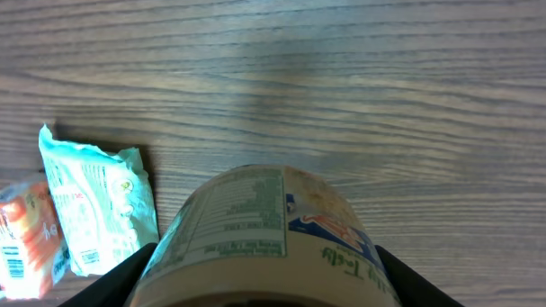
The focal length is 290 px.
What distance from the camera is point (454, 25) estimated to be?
7.10 inches

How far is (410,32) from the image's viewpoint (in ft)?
0.598

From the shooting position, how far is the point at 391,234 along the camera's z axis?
22.9 cm

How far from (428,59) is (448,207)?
110 millimetres

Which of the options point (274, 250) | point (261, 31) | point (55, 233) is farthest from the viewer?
point (55, 233)

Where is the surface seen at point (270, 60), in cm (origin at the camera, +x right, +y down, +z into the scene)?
(-0.2, -6.0, 19.0)

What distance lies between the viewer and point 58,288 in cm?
25.6

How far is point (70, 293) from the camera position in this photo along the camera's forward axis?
10.14 inches

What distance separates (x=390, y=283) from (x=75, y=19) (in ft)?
0.743

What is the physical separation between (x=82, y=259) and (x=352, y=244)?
0.772ft

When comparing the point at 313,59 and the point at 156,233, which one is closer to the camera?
the point at 313,59

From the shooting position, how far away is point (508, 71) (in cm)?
18.8

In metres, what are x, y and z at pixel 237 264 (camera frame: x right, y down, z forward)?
(-0.007, 0.023, 0.060)

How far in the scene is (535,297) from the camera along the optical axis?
244mm

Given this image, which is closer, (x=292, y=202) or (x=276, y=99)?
(x=292, y=202)

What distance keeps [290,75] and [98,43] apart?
5.08 inches

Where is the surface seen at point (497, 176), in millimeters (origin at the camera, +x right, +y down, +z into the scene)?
(162, 17, 212)

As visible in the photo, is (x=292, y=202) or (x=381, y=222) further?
(x=381, y=222)

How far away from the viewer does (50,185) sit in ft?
0.650

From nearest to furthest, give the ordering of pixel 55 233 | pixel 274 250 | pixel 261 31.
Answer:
pixel 274 250, pixel 261 31, pixel 55 233

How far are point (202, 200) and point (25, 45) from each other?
0.199 meters

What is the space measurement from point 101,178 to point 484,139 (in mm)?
258

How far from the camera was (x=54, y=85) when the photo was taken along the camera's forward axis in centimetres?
19.8
